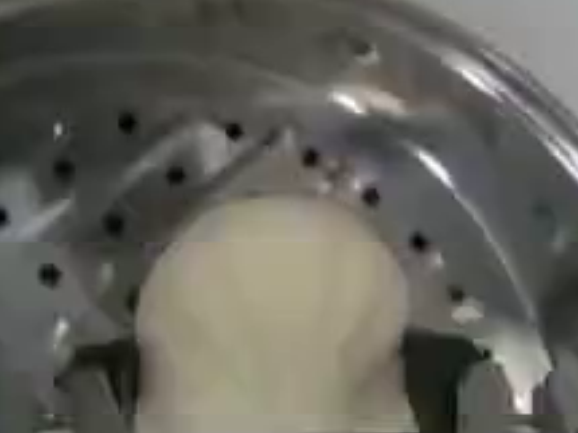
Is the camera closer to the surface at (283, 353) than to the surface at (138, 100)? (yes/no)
yes

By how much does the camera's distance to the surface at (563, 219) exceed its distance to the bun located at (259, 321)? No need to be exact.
71 mm

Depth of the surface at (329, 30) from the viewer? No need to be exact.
233 mm

